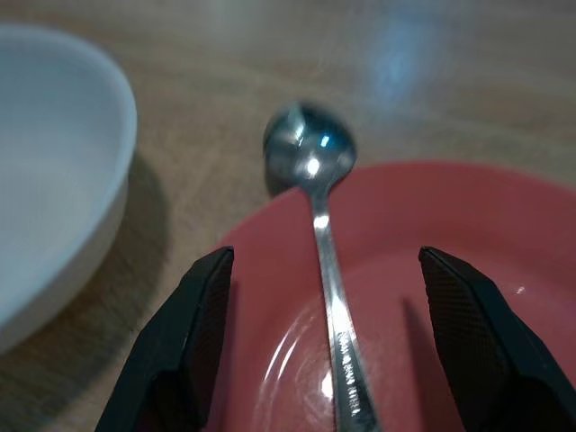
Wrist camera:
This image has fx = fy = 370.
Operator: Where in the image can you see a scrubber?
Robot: Can't see any scrubber
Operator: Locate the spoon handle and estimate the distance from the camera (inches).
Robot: (335, 316), 4.6 inches
